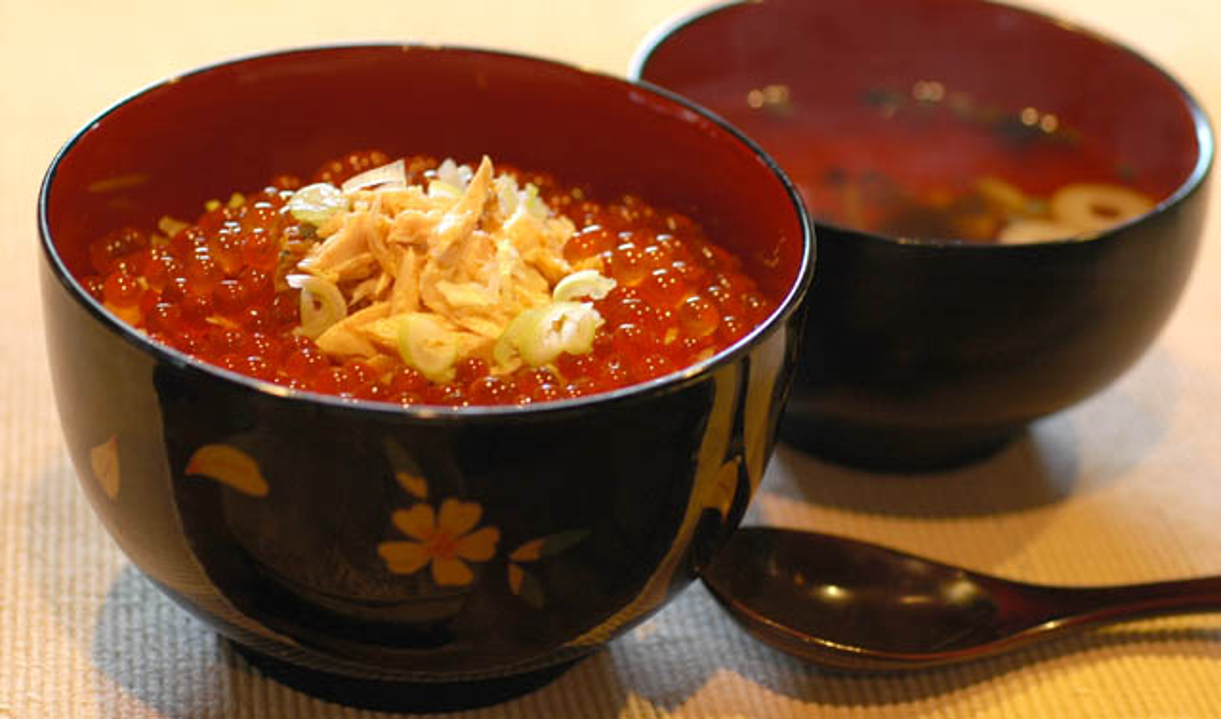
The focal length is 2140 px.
**How far is the orange fish roe cluster at (266, 340) from where the picture was taken (mm)?**
about 384 mm

**The bowl rim at (432, 412) is it farther from camera than the spot at pixel (124, 214)? Write 1 for yes and 0 for no.**
0

**Depth reading at the spot at pixel (311, 86) (mm)?**
about 452 mm

**Could you tell me how far apart the bowl rim at (432, 412) and the orange fish roe cluster at (266, 340) really are (mm)?**
about 61 mm

**the depth at the spot at pixel (640, 121) (mm)?**
about 452 mm

